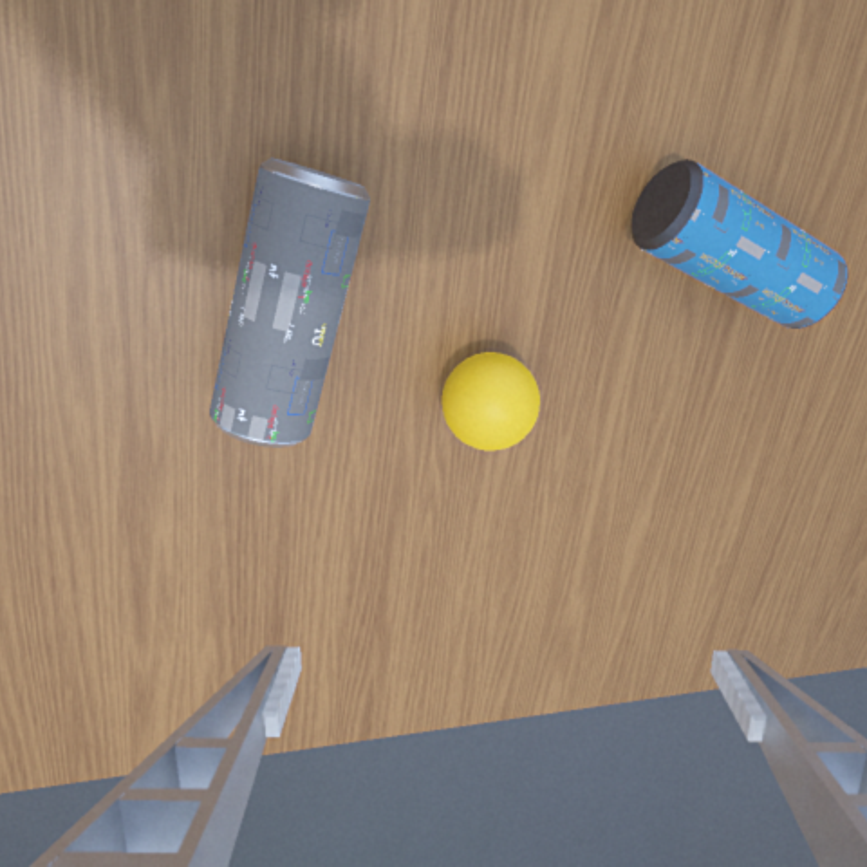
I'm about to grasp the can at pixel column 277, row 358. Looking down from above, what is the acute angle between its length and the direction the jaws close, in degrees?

73

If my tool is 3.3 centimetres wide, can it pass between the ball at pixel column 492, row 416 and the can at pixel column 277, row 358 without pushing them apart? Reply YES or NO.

YES

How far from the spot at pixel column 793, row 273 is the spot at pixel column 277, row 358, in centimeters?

29.7

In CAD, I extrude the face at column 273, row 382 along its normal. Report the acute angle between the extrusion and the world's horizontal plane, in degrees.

84

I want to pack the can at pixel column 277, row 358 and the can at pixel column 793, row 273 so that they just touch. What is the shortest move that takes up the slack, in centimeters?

15.7

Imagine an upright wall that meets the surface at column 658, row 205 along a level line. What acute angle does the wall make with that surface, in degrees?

0

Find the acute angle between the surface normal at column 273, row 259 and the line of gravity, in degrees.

34

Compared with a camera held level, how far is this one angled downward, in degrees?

61

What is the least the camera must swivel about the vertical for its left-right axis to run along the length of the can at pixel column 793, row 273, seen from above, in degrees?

26

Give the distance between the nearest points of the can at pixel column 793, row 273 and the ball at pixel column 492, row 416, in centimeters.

9.4

